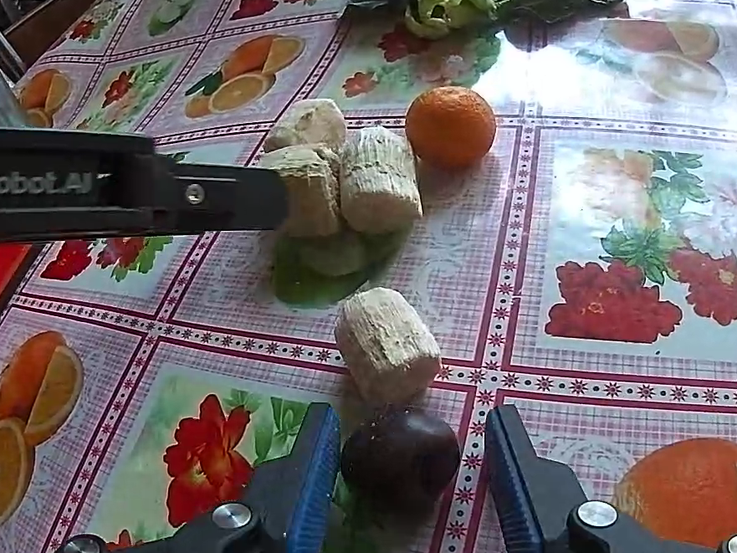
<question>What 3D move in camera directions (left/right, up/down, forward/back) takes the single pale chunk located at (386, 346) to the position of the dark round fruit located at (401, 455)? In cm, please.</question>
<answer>0.4 centimetres to the right, 2.3 centimetres down and 1.6 centimetres back</answer>
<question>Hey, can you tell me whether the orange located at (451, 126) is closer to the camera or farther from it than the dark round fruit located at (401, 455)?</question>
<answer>farther</answer>
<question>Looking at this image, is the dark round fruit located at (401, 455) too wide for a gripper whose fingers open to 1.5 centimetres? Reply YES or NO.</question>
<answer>YES</answer>
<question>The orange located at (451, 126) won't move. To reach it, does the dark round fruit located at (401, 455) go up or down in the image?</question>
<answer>up</answer>
